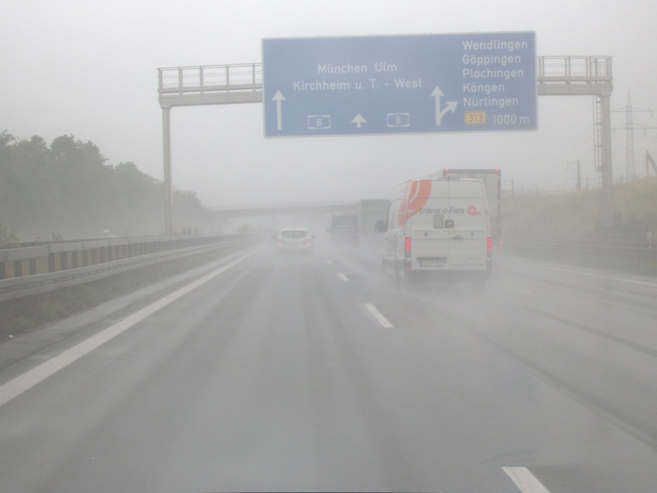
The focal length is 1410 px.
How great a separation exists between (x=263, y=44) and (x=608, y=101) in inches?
646

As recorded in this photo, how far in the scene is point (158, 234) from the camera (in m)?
66.5

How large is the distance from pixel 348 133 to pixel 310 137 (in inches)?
70.7

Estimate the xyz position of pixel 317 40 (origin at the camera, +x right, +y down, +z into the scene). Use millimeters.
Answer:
(-535, -9694, 66647)

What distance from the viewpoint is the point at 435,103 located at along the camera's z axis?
6672 cm

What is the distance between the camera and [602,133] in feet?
217

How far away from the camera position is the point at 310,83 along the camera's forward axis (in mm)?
66613

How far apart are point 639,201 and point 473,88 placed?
30.8 ft

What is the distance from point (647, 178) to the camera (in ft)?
216

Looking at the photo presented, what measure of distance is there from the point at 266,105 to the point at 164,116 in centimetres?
481

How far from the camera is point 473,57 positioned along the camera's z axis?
66614mm

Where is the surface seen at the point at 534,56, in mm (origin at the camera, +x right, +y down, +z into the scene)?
(9719, -8912, 66685)

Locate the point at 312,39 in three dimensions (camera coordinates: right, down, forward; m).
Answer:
(-0.77, -9.73, 66.44)

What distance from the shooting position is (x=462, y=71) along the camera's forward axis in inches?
2625

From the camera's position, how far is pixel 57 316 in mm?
21843

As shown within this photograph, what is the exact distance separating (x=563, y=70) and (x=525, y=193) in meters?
5.99

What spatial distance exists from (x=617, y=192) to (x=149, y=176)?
72.4 ft

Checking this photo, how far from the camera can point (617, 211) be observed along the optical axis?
66303mm
